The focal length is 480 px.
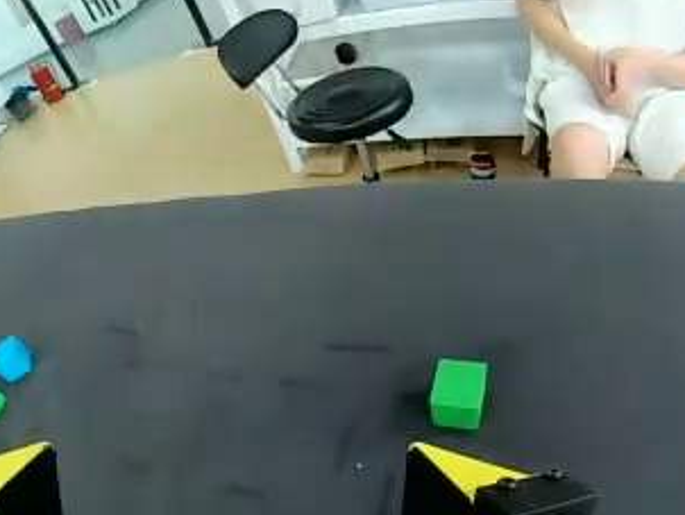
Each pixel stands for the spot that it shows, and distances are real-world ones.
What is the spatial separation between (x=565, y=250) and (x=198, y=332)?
0.993ft

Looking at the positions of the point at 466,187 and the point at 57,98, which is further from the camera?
the point at 57,98

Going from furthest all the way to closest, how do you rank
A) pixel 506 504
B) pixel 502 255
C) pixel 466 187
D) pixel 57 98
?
pixel 57 98 → pixel 466 187 → pixel 502 255 → pixel 506 504

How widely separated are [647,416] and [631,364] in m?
0.04

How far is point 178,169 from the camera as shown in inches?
84.71

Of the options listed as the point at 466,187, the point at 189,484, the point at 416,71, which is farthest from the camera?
the point at 416,71

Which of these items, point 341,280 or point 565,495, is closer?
point 565,495

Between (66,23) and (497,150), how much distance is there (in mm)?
3713

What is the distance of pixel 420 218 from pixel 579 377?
19.3 centimetres

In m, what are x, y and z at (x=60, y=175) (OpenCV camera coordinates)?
(-1.693, -0.526, 2.529)

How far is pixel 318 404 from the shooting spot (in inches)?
12.08

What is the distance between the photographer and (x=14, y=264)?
0.53 meters

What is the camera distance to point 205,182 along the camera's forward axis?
2003 mm

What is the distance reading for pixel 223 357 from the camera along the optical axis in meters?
0.35

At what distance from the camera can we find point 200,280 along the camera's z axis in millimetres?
421

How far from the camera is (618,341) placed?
28.3cm

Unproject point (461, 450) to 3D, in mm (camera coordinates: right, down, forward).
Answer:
(74, 111, 263)

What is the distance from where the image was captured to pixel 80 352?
39.0 centimetres

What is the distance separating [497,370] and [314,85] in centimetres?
108.7

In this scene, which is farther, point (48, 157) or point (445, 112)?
point (48, 157)

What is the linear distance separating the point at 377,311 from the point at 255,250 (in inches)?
5.50

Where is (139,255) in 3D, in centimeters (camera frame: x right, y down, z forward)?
(-21.1, -0.4, 46.9)

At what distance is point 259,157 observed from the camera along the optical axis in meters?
2.02
